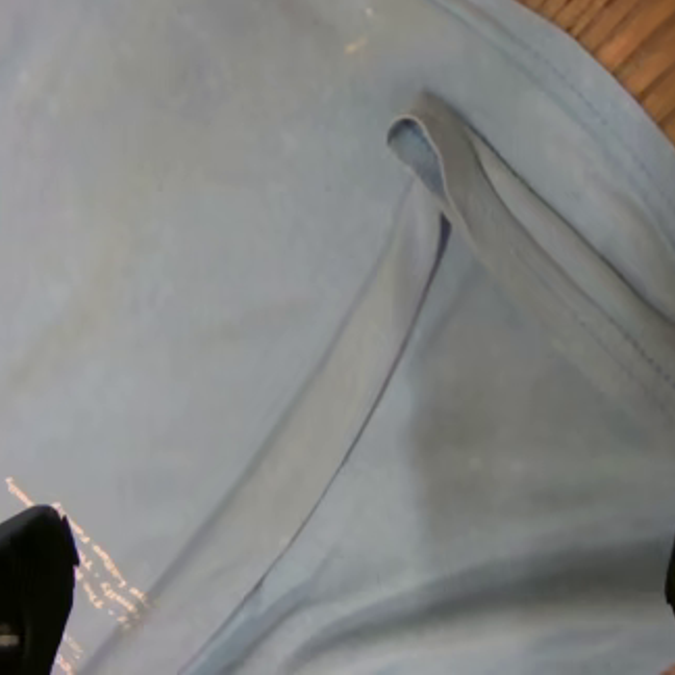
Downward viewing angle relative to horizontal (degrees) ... 64
